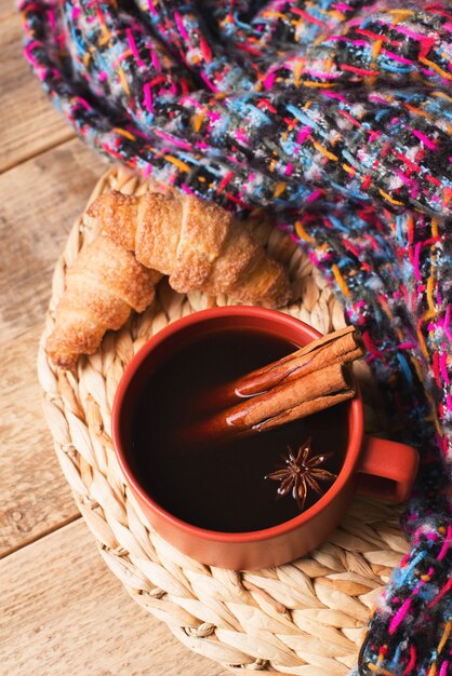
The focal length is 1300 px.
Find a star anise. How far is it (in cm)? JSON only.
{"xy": [301, 473], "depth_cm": 50.2}
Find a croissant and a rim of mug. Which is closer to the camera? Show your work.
Croissant: pixel (193, 245), depth ≈ 54.0 cm
Rim of mug: pixel (241, 535), depth ≈ 47.9 cm
Compare the depths: 47.9 < 54.0
Answer: rim of mug
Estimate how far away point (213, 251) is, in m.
0.54
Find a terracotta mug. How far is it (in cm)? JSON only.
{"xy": [307, 526], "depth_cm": 48.6}
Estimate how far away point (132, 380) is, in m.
0.51
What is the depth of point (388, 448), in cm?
48.7
